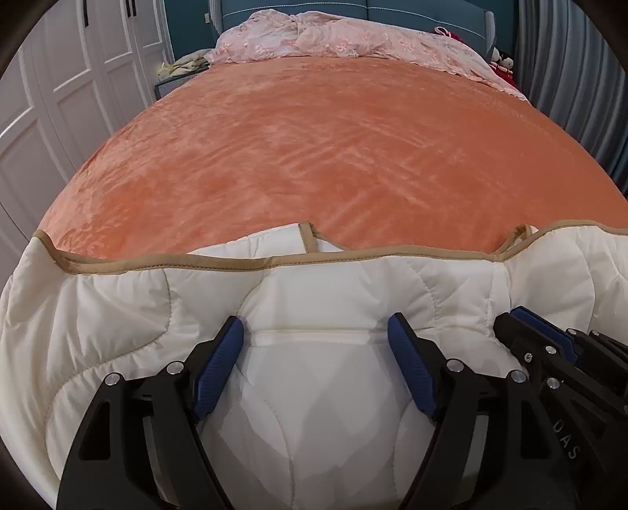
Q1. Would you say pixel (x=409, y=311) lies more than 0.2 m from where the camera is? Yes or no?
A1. no

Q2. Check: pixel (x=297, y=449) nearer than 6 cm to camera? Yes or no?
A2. no

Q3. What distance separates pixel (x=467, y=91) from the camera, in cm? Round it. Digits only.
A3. 53

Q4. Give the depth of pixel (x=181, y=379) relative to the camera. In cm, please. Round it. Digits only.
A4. 7

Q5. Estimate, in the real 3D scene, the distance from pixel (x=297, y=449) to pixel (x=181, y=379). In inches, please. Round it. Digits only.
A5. 2

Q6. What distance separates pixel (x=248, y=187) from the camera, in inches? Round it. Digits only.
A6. 8

